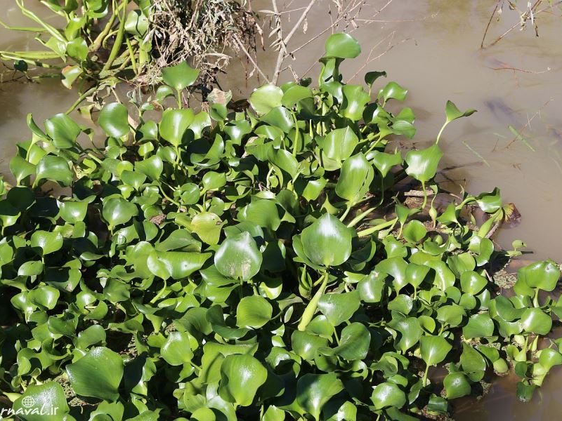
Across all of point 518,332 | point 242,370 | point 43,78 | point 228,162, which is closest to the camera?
point 242,370

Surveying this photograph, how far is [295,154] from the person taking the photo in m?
2.10

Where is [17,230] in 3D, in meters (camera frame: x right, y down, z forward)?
(-0.80, 0.06, 1.95)

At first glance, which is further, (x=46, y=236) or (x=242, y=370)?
(x=46, y=236)

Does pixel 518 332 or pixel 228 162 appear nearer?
pixel 518 332

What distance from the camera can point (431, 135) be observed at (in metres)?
2.67

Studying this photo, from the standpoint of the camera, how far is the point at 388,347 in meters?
1.75

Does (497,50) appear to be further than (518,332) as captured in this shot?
Yes

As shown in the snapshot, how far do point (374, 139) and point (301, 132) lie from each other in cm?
31

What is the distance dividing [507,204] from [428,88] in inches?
31.8

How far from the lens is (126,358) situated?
66.1 inches

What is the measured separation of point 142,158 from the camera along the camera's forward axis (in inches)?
90.6

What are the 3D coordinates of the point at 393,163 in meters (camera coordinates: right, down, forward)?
(0.36, -0.15, 2.06)

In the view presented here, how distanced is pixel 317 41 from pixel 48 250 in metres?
1.81

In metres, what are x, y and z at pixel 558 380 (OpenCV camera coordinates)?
(0.80, 0.49, 1.83)

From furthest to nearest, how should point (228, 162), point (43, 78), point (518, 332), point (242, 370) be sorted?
point (43, 78) > point (228, 162) > point (518, 332) > point (242, 370)

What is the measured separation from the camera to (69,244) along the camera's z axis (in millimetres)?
1919

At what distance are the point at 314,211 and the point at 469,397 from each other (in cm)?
70

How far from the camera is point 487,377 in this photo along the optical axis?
5.98 feet

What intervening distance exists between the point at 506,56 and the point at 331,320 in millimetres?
2091

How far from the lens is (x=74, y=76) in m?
2.76

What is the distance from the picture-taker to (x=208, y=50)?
104 inches

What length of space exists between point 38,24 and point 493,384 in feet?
8.82
